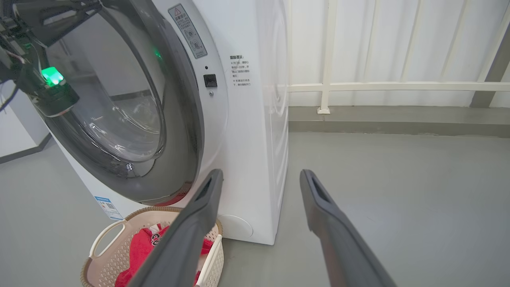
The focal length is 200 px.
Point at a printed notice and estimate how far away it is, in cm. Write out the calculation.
Location: (240, 64)
Edges: (239, 55), (241, 86)
Size in pixels = √((241 − 239)² + (86 − 55)²) = 31 px
Physical size ≈ 4.8 cm
Distance = focal length × physical size ÷ size in pixels = 200 × 4.8 ÷ 31 = 31.0 cm
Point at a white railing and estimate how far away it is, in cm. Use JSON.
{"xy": [328, 87], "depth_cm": 115.6}
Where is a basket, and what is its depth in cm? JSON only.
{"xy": [103, 266], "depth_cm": 46.2}
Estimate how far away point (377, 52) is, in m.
1.073
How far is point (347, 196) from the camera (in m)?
0.729
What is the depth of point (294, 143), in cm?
110.3
